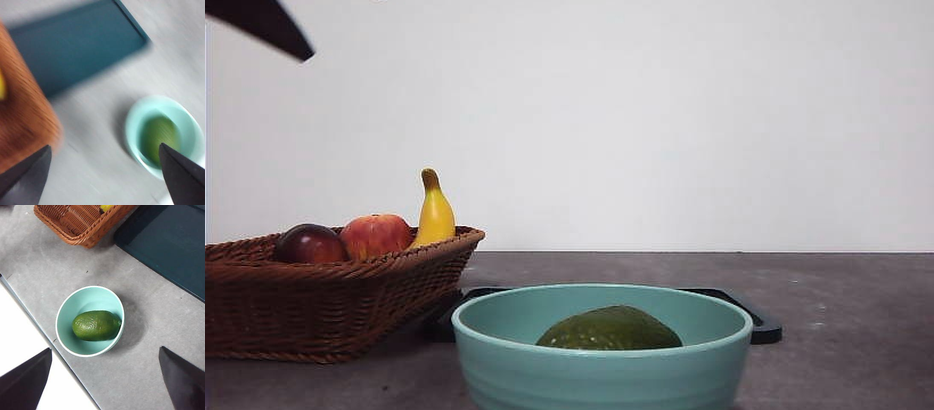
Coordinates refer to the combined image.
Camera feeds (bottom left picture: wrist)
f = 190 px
What's the horizontal offset of the bowl @ (66, 336) from the tool tip in this view? In inches, please. Round it.
Answer:
Left 3 inches
What is the depth gap between the gripper fingertips and the bowl @ (66, 336), along the approach direction only? In inches, please. Round it.
Answer:
7 inches
